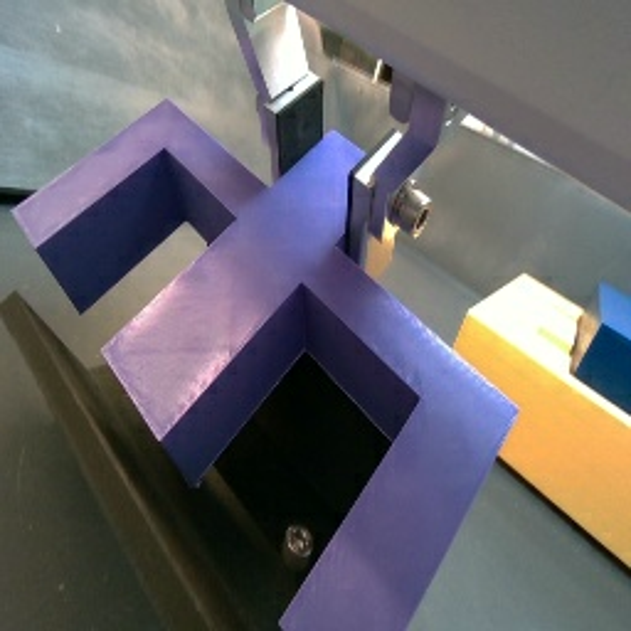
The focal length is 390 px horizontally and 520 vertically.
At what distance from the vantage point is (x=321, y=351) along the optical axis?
0.129m

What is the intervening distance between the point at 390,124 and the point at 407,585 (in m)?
0.552

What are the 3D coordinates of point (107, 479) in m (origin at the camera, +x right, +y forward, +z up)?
(-0.047, 0.090, -0.029)

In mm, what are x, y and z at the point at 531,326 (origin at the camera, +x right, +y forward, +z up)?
(153, 263, -6)

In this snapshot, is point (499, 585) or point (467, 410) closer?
point (467, 410)

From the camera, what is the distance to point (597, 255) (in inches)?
16.90

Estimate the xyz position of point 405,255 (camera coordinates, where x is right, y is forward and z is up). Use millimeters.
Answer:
(133, 528, 62)

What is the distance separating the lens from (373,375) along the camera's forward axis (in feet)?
0.367

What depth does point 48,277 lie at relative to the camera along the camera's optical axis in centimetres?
20.2

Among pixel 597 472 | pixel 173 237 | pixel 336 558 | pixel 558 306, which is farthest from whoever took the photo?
pixel 558 306

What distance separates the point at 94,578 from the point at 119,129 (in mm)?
270

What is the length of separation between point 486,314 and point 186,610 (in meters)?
0.219

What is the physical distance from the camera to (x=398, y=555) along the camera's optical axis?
0.273 feet

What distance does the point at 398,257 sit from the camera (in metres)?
0.508

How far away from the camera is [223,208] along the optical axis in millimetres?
134

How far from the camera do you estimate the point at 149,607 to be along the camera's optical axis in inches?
4.29

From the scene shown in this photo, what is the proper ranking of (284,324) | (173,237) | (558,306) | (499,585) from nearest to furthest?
(284,324), (499,585), (173,237), (558,306)

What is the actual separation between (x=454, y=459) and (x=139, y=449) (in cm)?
10.7

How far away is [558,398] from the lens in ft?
0.687

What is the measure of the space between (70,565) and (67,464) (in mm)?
30

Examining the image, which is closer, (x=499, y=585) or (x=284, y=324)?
(x=284, y=324)

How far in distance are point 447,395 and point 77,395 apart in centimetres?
9.8

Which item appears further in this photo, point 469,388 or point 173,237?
point 173,237
